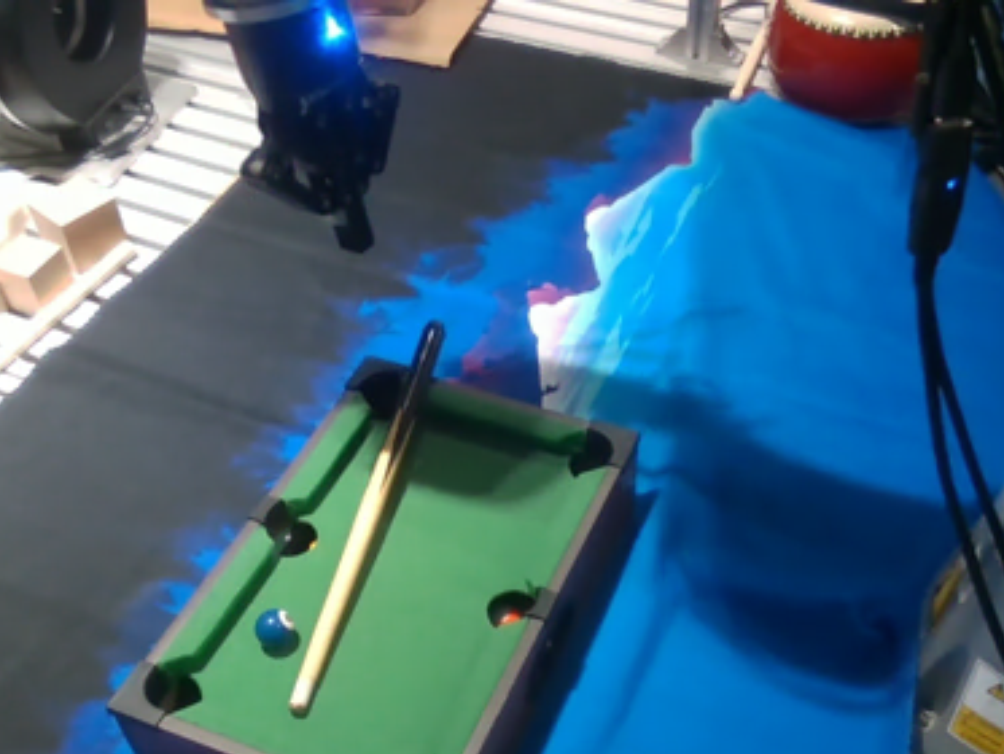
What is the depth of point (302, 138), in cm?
75.6
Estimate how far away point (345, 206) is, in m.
0.801
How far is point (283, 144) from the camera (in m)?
0.750
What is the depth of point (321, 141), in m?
0.758
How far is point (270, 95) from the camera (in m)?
0.729
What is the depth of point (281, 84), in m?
0.721
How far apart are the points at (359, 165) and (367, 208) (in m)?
0.031
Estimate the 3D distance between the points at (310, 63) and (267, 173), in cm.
7.1
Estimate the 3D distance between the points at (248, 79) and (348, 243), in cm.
12.8
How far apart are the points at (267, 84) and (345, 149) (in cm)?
8.0
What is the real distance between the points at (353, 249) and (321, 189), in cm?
4.9
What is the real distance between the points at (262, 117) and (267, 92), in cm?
2.2
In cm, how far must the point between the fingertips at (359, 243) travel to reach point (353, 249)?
1.1
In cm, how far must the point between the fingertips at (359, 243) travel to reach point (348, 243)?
1.8
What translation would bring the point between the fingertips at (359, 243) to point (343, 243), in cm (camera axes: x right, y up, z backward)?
-0.8, -0.4, 1.9
